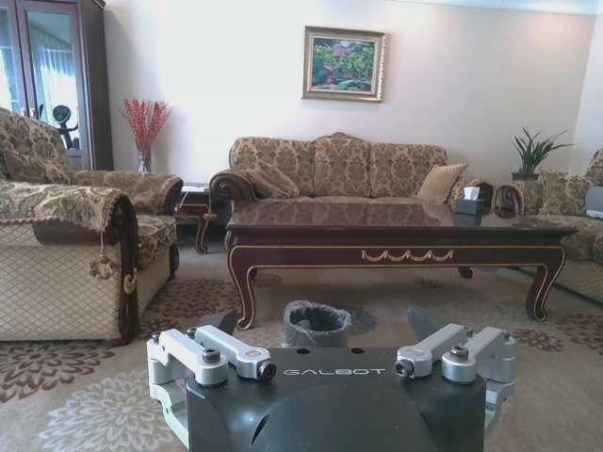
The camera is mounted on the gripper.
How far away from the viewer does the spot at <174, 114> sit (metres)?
~3.53 meters
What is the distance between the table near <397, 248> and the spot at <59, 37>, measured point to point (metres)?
~3.15 meters
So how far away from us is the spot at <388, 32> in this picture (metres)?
~3.58 meters
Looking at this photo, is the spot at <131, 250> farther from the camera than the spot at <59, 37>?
no
